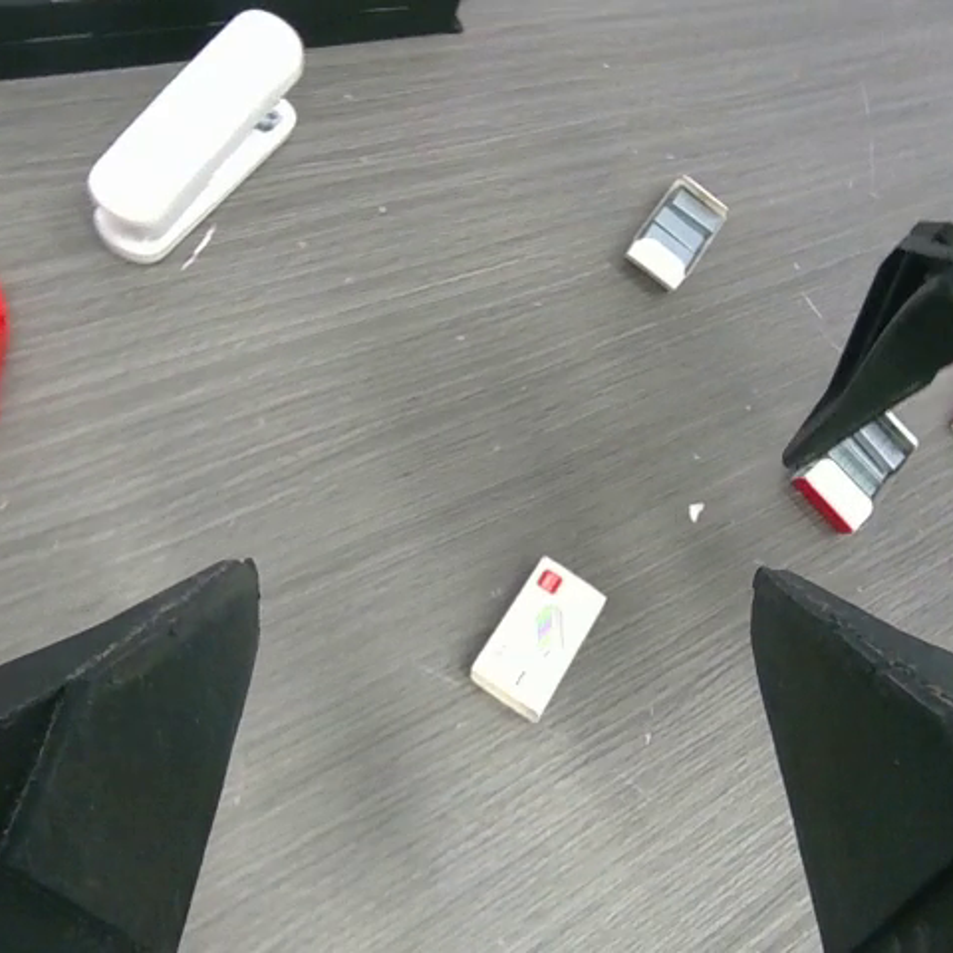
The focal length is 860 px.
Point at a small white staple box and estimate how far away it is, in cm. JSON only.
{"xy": [550, 616], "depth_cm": 32.9}
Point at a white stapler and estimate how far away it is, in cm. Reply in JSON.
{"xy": [199, 139], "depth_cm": 31.6}
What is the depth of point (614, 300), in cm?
41.5
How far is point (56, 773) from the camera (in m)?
0.084
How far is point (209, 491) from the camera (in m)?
0.316
